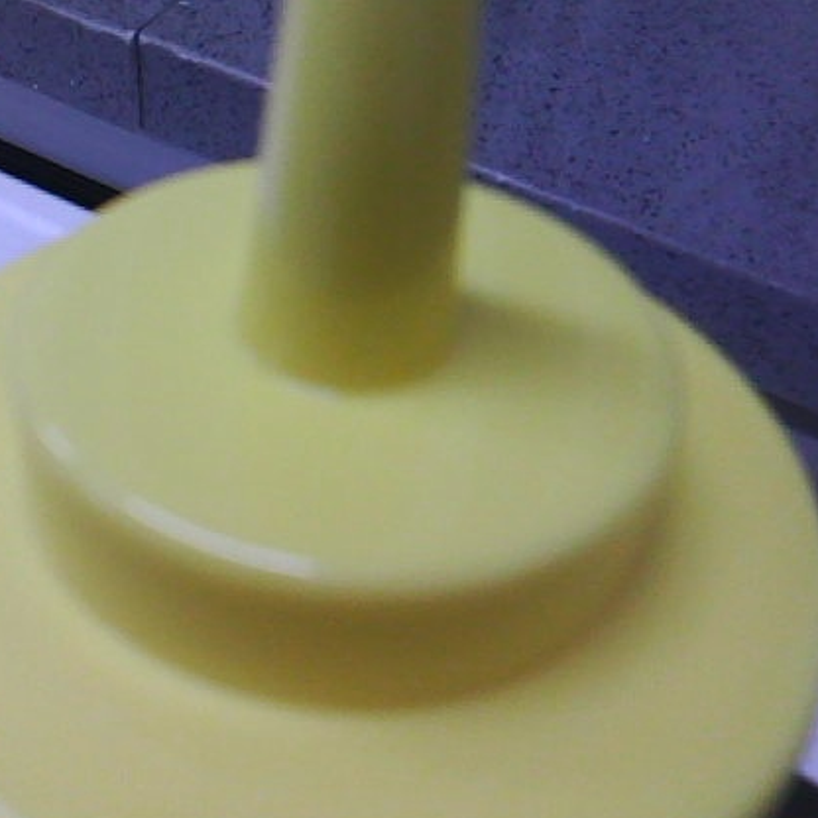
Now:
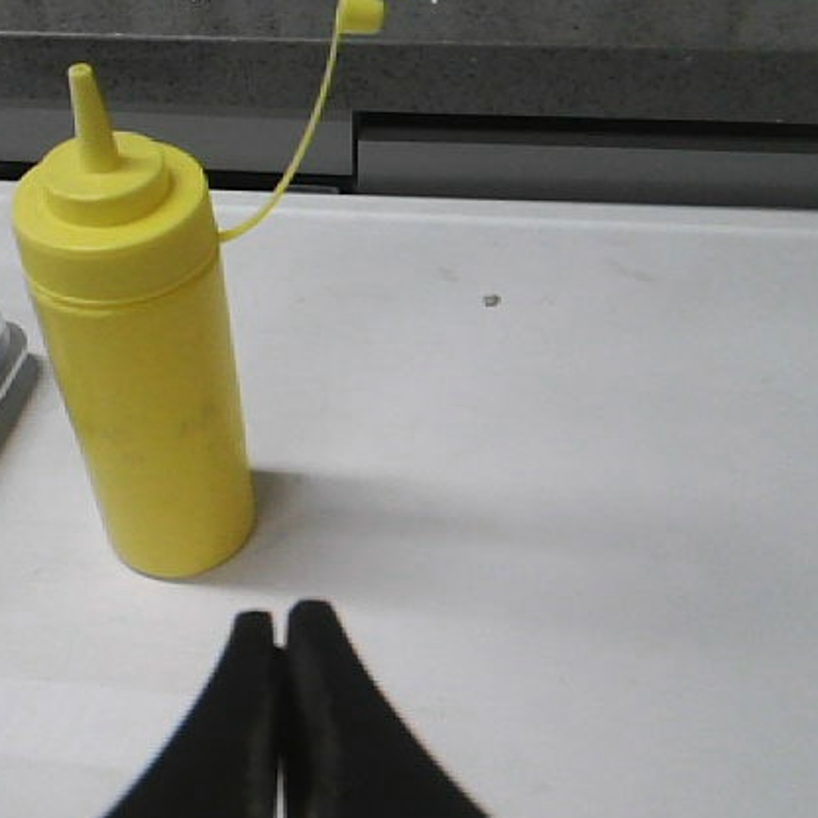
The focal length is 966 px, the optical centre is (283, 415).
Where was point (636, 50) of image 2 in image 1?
out of view
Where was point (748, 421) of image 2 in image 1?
out of view
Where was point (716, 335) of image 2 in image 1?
out of view
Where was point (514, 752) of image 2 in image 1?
out of view
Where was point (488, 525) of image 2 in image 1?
out of view
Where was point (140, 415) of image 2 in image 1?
out of view
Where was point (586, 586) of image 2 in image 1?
out of view
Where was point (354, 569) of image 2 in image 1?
out of view
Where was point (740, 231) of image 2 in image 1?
out of view
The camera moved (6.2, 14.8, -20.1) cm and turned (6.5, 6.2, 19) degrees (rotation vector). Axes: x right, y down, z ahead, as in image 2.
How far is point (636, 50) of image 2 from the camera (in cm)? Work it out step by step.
Match in image 1: out of view, so can't triangulate
Depth ≈ 48.0 cm
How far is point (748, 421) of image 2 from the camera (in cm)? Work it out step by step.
Match in image 1: out of view, so can't triangulate
Depth ≈ 43.3 cm
